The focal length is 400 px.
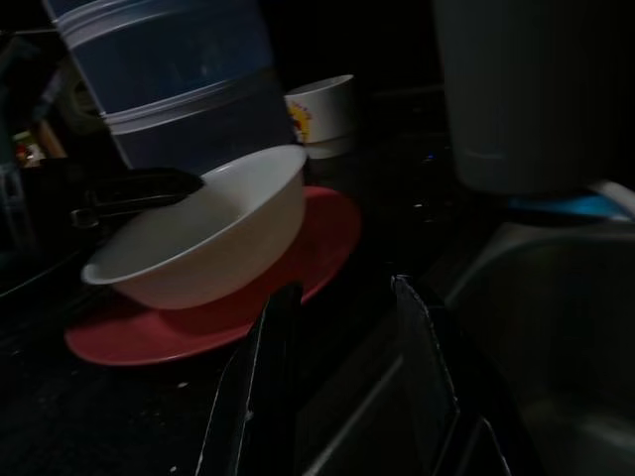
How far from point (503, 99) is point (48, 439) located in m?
0.327

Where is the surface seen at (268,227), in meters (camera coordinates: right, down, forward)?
(-0.027, -0.001, 0.214)

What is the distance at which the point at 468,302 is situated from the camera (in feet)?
0.853

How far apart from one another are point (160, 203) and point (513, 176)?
255 millimetres

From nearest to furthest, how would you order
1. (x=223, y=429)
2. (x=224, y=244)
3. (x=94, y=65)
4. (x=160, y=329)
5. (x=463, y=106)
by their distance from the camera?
(x=223, y=429) < (x=224, y=244) < (x=160, y=329) < (x=463, y=106) < (x=94, y=65)

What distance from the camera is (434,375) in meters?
0.074

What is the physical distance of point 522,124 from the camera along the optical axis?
0.265 metres

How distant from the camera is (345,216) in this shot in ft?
0.874

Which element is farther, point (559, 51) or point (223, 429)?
point (559, 51)

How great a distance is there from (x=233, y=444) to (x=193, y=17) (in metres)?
0.494

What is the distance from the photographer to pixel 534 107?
25.7 cm

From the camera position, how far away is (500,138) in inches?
10.97

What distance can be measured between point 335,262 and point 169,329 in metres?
0.108

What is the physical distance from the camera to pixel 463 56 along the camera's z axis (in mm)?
270

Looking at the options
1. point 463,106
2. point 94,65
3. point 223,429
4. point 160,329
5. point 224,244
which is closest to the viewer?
point 223,429

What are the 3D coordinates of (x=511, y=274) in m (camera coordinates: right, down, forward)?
(0.135, 0.032, 0.277)

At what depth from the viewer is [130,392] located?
21.1 centimetres

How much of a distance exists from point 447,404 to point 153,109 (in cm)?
48.5

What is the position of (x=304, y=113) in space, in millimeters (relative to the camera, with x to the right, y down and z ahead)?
(-17, -136, 470)

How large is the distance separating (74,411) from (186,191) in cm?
15.7

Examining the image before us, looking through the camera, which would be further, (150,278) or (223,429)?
(150,278)

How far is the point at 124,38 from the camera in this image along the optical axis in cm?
44.0

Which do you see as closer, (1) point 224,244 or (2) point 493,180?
(1) point 224,244
